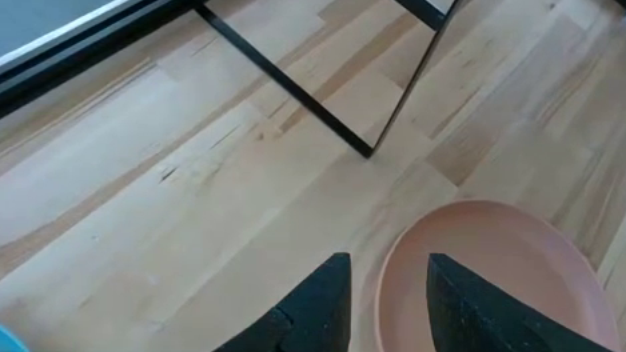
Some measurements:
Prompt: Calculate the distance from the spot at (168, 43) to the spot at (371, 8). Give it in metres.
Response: 0.195 metres.

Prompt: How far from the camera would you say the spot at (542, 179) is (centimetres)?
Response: 37.2 centimetres.

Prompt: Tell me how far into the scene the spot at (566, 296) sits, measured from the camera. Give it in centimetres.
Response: 32.2 centimetres.

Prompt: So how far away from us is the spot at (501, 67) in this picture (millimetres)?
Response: 428 millimetres.

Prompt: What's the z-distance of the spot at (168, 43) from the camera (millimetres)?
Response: 375 millimetres.

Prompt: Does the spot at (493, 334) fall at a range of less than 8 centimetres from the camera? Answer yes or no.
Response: Yes.

